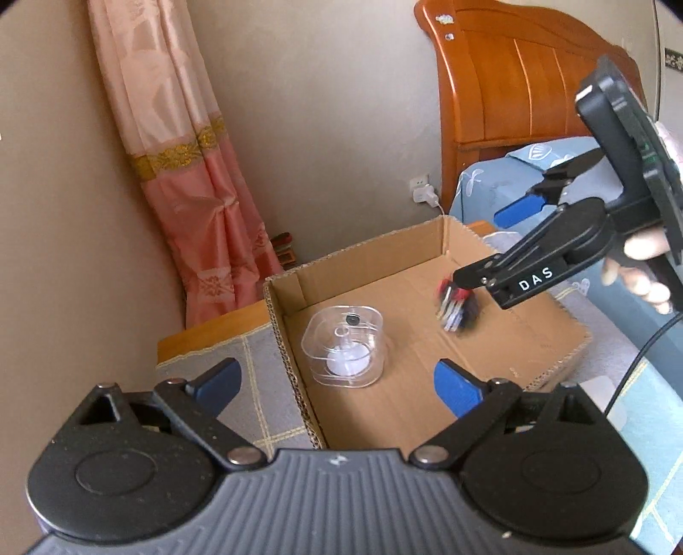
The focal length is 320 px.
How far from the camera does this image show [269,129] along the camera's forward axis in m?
0.888

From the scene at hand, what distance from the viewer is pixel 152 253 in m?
0.625

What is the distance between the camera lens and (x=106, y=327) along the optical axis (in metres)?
0.365

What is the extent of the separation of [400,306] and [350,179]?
0.812 metres

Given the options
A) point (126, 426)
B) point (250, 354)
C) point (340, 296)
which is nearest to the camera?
point (126, 426)

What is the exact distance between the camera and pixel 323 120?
3.036 feet

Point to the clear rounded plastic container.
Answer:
[344, 350]

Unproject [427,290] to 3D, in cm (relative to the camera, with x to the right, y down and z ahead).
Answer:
(11.1, 0.5, 38.7)

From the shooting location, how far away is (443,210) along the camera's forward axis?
1.154 meters

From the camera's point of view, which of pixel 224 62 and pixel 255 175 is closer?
pixel 224 62

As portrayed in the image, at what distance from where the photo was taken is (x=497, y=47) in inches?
30.05

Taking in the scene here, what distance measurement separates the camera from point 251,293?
74.8cm

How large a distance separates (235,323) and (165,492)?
37.9 cm

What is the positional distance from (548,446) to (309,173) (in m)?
1.060

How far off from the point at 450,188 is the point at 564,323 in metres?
0.908

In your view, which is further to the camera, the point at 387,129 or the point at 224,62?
the point at 387,129

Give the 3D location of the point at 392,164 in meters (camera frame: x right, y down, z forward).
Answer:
(0.197, -0.446, 1.094)

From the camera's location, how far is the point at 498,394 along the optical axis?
8.4 centimetres
